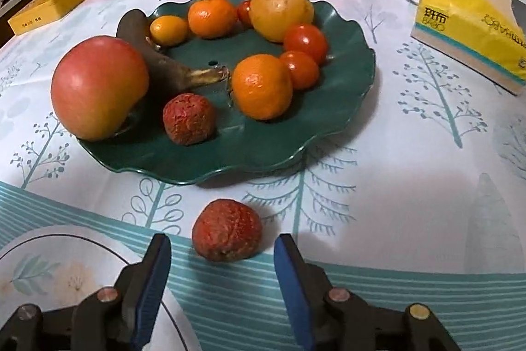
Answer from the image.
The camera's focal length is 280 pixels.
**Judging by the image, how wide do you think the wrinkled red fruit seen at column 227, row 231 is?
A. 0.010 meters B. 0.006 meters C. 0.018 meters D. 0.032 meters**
D.

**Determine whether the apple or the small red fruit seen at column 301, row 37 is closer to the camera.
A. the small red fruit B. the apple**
B.

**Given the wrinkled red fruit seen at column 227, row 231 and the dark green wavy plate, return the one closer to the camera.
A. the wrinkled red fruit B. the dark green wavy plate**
A.

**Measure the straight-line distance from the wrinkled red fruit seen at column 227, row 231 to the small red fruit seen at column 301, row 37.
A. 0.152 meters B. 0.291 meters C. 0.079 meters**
A.

